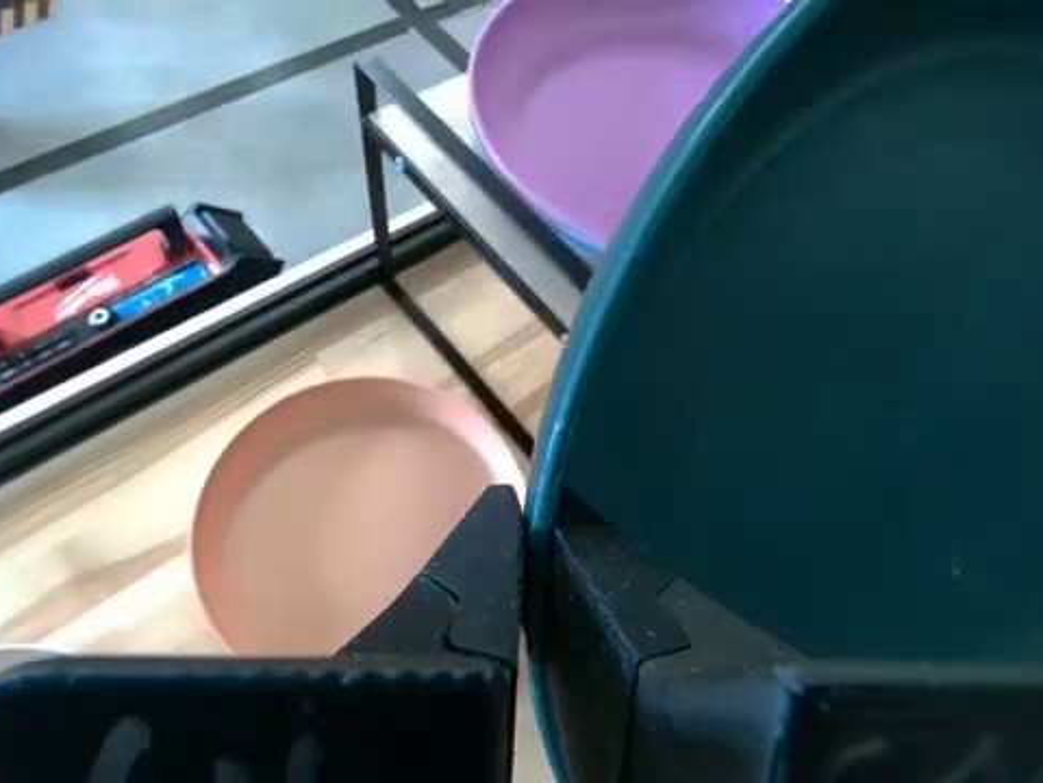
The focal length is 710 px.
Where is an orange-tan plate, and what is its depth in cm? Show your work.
Position in the image: (350, 475)
Edges: (207, 610), (455, 399)
Apparent size = √((455 − 207)² + (610 − 399)²) = 326 px
True size ≈ 18.3 cm
Depth = focal length × true size / apparent size = 710 × 18.3 / 326 = 39.9 cm
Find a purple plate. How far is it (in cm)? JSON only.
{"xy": [592, 68], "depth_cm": 34.1}
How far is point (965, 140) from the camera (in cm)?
12.7
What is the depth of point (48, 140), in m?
1.74
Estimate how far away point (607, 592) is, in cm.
7.1
